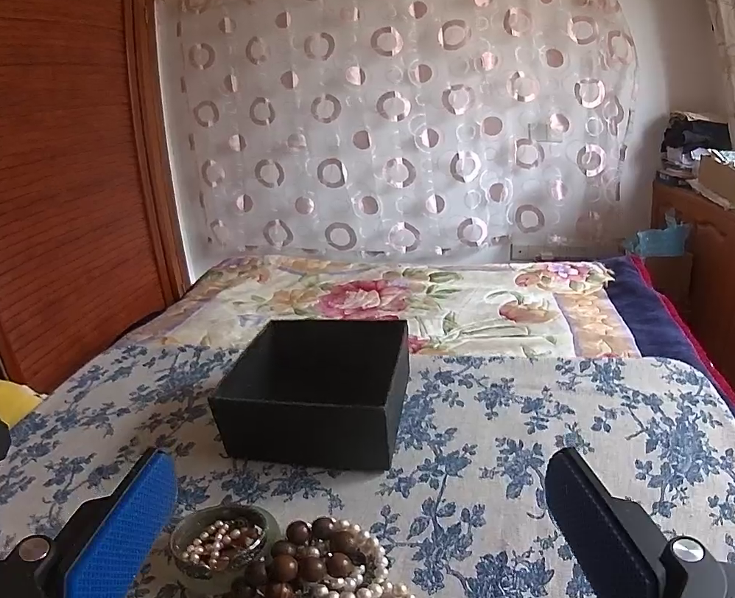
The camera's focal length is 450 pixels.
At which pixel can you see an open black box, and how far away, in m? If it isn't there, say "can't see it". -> <317, 405>, 0.28 m
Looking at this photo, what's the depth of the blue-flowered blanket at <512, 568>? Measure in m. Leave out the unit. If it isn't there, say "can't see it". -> 0.21
